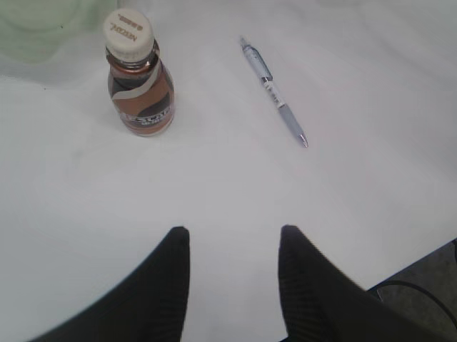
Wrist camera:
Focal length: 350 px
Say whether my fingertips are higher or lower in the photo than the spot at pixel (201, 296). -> higher
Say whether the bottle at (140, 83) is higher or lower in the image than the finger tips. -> higher
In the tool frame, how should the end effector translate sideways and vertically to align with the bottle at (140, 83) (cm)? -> left 7.3 cm, up 2.9 cm
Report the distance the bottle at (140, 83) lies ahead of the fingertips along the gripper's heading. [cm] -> 17.9 cm
